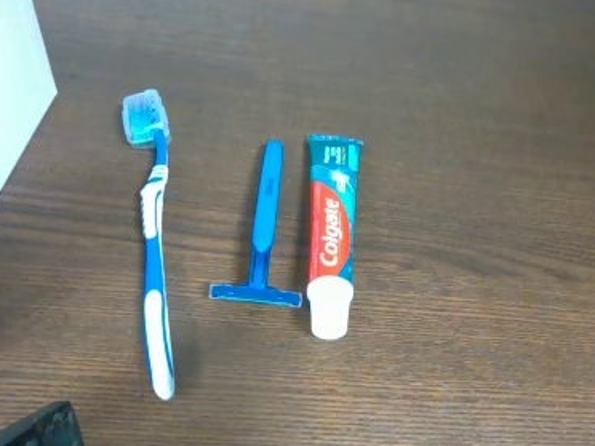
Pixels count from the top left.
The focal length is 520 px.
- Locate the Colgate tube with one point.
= (x=331, y=238)
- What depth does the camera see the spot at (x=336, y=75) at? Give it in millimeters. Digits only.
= 393
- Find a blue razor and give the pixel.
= (x=259, y=227)
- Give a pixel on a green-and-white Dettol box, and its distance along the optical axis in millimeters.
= no green-and-white Dettol box visible
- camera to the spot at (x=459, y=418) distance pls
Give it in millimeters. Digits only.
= 226
